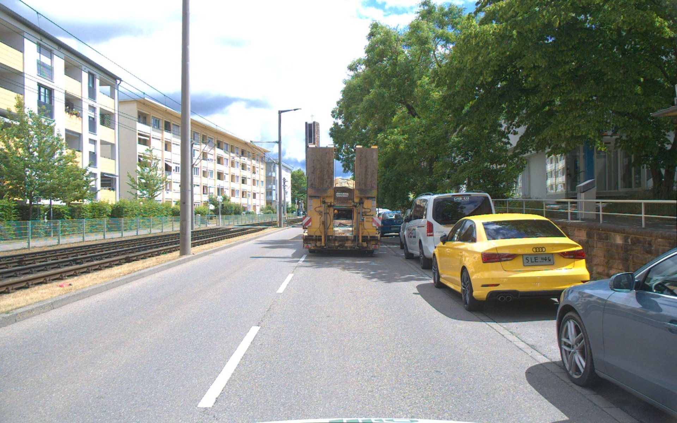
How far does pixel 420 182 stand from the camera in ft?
93.1

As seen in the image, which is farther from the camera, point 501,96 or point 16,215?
point 16,215

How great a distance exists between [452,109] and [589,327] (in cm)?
1649

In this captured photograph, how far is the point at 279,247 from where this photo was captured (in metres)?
22.8

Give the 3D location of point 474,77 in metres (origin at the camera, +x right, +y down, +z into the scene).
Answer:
(4.46, -4.25, 19.42)

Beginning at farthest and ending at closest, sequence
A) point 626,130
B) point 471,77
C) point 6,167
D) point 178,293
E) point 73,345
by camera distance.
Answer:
point 6,167 > point 471,77 > point 626,130 > point 178,293 > point 73,345

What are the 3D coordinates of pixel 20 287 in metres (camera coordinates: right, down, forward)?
(-6.83, 1.60, 12.02)

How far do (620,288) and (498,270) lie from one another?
3948mm

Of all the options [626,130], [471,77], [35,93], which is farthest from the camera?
[35,93]

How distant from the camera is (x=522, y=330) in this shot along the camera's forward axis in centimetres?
729

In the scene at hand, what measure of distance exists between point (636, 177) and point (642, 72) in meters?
14.7

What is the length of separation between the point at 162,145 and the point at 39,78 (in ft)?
124

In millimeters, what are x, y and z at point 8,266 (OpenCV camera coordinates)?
(-9922, 1636, 16822)

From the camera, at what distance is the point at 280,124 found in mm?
48626

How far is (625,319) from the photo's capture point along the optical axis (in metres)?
4.30

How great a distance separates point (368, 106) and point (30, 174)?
67.2ft

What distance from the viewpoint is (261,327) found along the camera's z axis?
7423mm

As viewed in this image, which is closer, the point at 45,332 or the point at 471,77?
the point at 45,332

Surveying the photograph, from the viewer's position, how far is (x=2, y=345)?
633 cm

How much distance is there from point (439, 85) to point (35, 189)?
2539cm

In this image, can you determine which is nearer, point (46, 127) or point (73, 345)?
point (73, 345)

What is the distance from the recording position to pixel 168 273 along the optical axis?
13503 millimetres

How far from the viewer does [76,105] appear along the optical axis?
154ft
